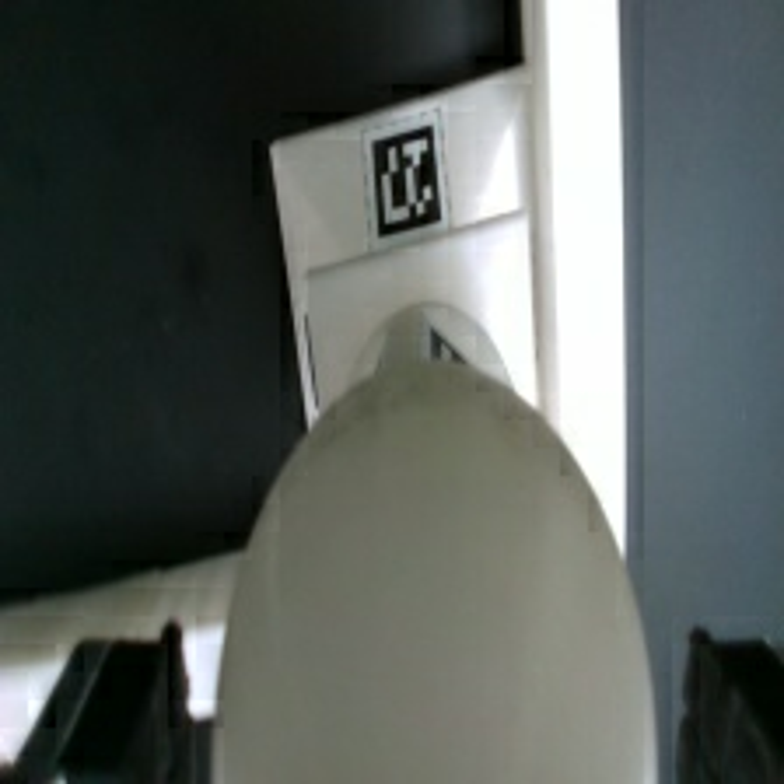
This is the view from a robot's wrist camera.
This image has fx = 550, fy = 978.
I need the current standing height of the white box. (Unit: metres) 0.063m
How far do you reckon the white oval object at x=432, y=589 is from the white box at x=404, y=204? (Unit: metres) 0.114m
